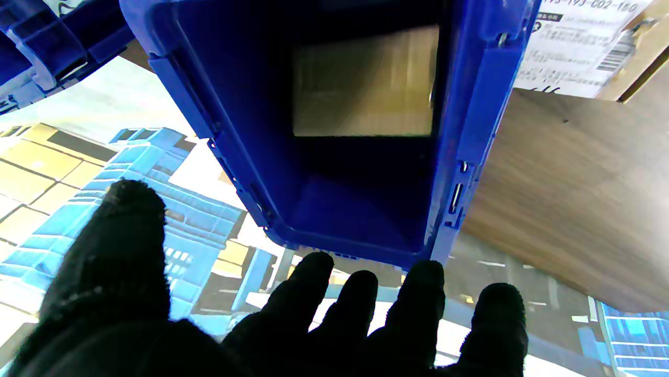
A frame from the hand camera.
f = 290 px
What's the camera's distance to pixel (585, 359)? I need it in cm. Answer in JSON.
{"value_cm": 43.1}

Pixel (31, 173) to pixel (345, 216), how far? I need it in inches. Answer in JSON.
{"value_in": 14.8}

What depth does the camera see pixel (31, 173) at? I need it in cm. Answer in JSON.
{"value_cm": 33.3}

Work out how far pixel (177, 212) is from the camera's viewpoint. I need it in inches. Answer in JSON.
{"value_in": 14.1}

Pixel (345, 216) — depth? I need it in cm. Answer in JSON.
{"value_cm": 33.2}

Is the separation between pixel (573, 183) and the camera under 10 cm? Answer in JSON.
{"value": false}

